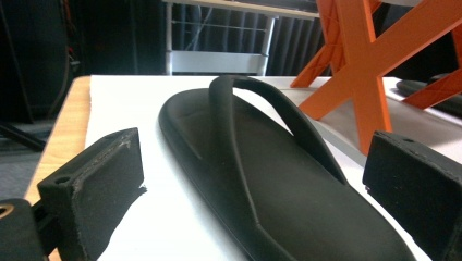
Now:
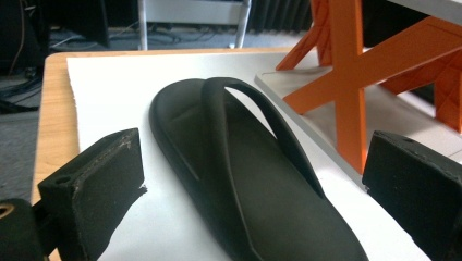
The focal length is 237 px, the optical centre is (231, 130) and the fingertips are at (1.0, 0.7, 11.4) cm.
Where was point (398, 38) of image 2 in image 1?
[412, 14]
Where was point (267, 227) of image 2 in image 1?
[278, 209]
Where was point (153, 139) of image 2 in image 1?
[161, 137]
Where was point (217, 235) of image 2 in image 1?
[225, 224]
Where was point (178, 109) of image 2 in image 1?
[188, 109]
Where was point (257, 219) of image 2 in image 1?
[268, 201]
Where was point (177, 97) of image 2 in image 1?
[188, 100]
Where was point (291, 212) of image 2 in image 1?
[307, 195]
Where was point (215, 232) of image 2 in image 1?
[222, 221]
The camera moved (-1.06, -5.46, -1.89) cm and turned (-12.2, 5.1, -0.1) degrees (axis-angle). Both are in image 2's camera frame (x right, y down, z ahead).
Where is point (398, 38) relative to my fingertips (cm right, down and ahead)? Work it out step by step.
In image 1: (412, 14)
Lens distortion: small
With the camera's turn undone = (412, 14) rotated by (12.2, -5.1, 0.1) degrees = (402, -46)
Shift in y = -46 - 38 = -84 px
Pixels from centre = -46 - 130 = -176 px
Depth = (focal length * move down - pixels from centre * move ahead) / shift = (237 * (-5.46) - (-176) * (-1.89)) / (-84) = (-1294.02 - 332.64) / (-84) = -1626.66 / (-84) = 19.4 cm
Right of the camera: about 13.9 cm
Down from the camera: about -7.6 cm
Offset = (right, down, depth) - fingertips = (13.9, -7.6, 19.4) - (1.0, 0.7, 11.4) = (12.9, -8.3, 8.0) cm
If I closed now, would that point be between the fingertips? no
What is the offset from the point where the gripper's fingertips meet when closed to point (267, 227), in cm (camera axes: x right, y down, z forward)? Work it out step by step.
In image 1: (278, 209)
Lens distortion: small
With the camera's turn undone = (278, 209) rotated by (12.2, -5.1, 0.1) degrees = (255, 155)
Shift in y = 155 - 227 = -72 px
Pixels from centre = 155 - 130 = 25 px
Depth = (focal length * move down - pixels from centre * move ahead) / shift = (237 * (-5.46) - 25 * (-1.89)) / (-72) = (-1294.02 - (-47.25)) / (-72) = -1246.77 / (-72) = 17.3 cm
Right of the camera = (x - centre x) * depth / focal length = (267 - 231) * 17.3 / 237 = 2.6 cm
Down from the camera = (y - centre y) * depth / focal length = (227 - 130) * 17.3 / 237 = 7.1 cm
Offset = (right, down, depth) - fingertips = (2.6, 7.1, 17.3) - (1.0, 0.7, 11.4) = (1.6, 6.4, 5.9) cm
If I closed now, would that point be between the fingertips? no
